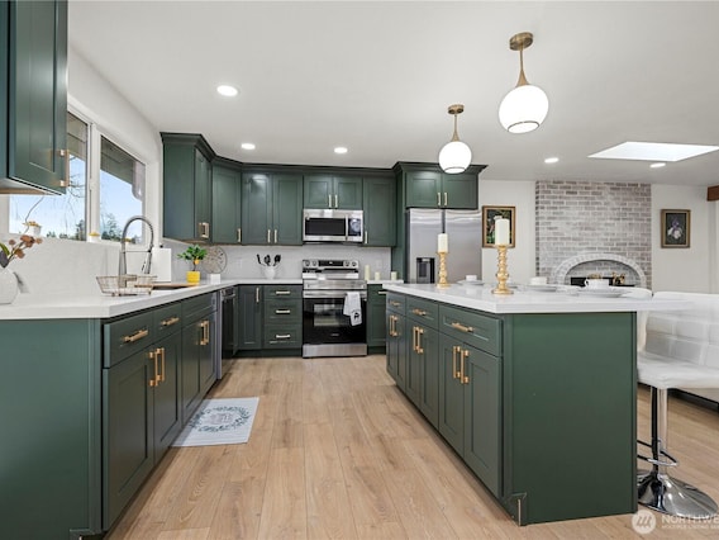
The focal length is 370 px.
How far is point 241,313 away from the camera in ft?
14.5

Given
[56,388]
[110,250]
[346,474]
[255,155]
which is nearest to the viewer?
[56,388]

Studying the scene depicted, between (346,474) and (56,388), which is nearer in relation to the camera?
(56,388)

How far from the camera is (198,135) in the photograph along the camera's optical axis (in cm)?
370

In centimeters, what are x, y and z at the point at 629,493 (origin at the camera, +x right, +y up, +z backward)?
(119, -99, -168)

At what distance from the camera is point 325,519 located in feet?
5.24

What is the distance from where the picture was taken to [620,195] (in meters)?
6.12

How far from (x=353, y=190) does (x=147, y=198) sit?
253 cm

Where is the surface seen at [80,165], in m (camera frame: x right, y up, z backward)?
(-1.92, 0.72, -2.43)

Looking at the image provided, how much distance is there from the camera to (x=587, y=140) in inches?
158

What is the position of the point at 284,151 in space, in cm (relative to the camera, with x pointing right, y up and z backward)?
(-89, 139, -427)

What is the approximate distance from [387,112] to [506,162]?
2.38 metres

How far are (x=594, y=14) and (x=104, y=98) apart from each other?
312 cm

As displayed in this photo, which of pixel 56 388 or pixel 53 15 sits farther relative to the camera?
pixel 53 15

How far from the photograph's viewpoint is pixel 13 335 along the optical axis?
1227 mm

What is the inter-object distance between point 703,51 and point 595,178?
3637 millimetres

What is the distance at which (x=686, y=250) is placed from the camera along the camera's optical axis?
634 cm

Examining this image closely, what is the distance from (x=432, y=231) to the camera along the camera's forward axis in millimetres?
4906

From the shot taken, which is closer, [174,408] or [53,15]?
[53,15]

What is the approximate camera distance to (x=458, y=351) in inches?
76.7

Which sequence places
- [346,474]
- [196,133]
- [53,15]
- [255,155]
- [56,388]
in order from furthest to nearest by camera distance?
1. [255,155]
2. [196,133]
3. [346,474]
4. [53,15]
5. [56,388]

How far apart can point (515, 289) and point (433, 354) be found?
0.78 meters

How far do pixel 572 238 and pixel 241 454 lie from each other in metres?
5.79
